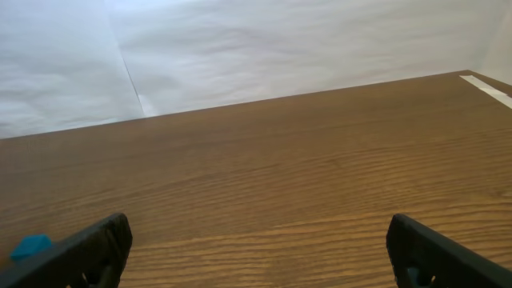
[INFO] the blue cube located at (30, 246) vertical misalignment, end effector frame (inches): 7 down
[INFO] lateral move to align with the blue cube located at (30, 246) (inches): 10 left
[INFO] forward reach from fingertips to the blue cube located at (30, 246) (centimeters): 13
